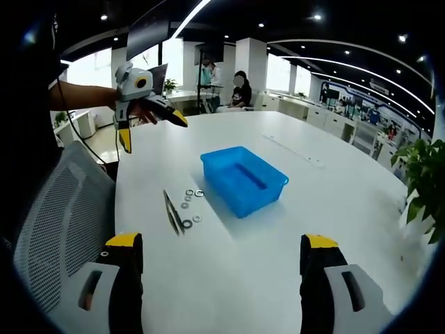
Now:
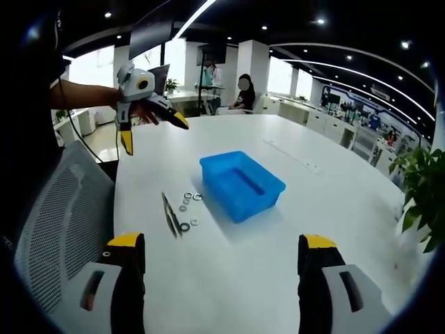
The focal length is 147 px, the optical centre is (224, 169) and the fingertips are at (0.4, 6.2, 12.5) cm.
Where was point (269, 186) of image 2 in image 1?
[272, 181]
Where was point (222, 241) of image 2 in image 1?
[226, 237]
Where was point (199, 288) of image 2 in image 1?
[202, 286]
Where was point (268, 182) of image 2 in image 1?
[271, 176]
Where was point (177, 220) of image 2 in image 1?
[179, 217]
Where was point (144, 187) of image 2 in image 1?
[145, 185]
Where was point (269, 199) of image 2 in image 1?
[272, 193]
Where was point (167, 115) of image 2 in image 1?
[165, 113]
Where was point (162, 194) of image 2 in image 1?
[163, 192]
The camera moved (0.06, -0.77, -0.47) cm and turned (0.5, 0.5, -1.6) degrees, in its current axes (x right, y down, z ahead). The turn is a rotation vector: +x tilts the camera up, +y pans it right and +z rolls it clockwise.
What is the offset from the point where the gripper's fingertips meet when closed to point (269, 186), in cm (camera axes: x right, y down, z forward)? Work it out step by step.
Same point in image 1: (272, 181)
Lens distortion: small
Without the rotation = (272, 181) rotated by (-0.5, -0.5, 1.6) degrees = (270, 184)
Shift in y = 184 - 186 = -2 px, too small to triangulate
Depth ≈ 31.4 cm
Right of the camera ≈ 10.0 cm
Down from the camera ≈ 3.8 cm
Offset = (right, down, depth) - fingertips = (10.0, 3.8, 31.4) - (0.4, 6.2, 12.5) = (9.6, -2.4, 18.9) cm
Between the fingers? no
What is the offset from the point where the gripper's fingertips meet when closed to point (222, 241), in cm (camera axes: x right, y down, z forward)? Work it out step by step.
Same point in image 1: (226, 237)
Lens distortion: small
Without the rotation = (226, 237) rotated by (-0.5, -0.5, 1.6) degrees = (223, 239)
Shift in y = 239 - 241 = -2 px, too small to triangulate
Depth ≈ 22.3 cm
Right of the camera ≈ -0.2 cm
Down from the camera ≈ 11.9 cm
Offset = (right, down, depth) - fingertips = (-0.2, 11.9, 22.3) - (0.4, 6.2, 12.5) = (-0.6, 5.7, 9.8) cm
Between the fingers? no
